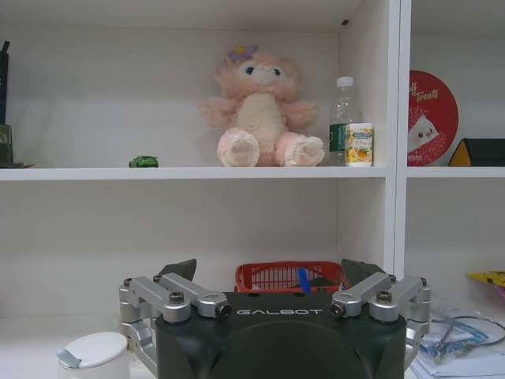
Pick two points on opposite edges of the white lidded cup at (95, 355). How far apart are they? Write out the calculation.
Actual size: about 9.3 cm
Opposite edges: (57, 355), (129, 355)
Size in pixels = 129 - 57 = 72 px
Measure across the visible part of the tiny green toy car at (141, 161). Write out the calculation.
Actual size: about 5.8 cm
Opposite edges: (129, 161), (158, 161)
Size in pixels = 158 - 129 = 29 px
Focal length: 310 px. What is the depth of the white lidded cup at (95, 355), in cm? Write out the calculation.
Depth = focal length * actual size / size in pixels = 310 * 9.3 / 72 = 40.0 cm
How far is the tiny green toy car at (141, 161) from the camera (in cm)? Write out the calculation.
Depth = focal length * actual size / size in pixels = 310 * 5.8 / 29 = 62.0 cm
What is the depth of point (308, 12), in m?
0.651
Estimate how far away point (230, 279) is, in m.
0.770
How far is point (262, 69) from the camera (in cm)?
62.9
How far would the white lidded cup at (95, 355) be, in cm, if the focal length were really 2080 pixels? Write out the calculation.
Depth = focal length * actual size / size in pixels = 2080 * 9.3 / 72 = 268.7 cm
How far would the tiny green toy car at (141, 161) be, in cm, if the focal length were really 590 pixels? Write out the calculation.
Depth = focal length * actual size / size in pixels = 590 * 5.8 / 29 = 118.0 cm
